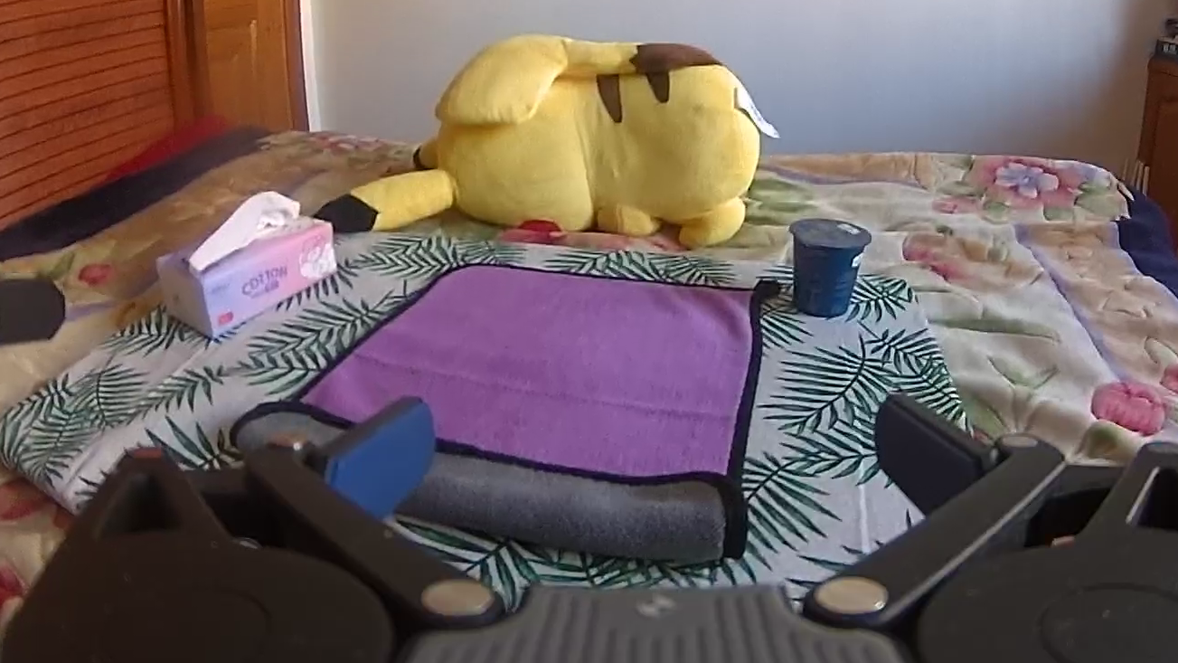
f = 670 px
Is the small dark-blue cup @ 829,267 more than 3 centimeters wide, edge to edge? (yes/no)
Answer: Yes
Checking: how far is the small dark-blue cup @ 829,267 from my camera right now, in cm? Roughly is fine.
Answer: Its depth is about 52 centimeters.
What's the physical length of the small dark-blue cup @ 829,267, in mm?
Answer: My estimate is 81 millimeters.
